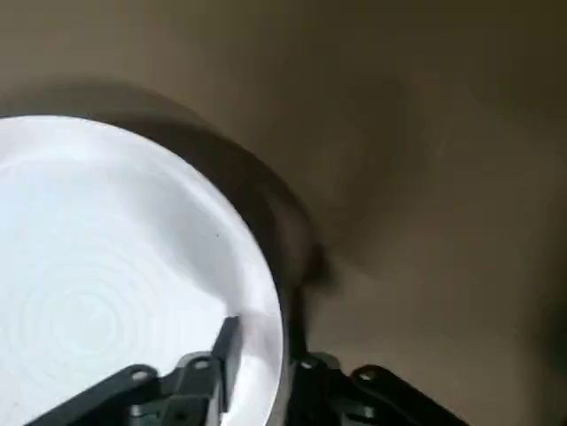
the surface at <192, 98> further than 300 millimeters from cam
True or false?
false

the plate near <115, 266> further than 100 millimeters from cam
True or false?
true

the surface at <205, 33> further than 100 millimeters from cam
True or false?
true

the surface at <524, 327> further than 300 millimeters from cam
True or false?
false

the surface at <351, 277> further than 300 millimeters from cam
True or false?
false

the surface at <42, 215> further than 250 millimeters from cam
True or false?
false

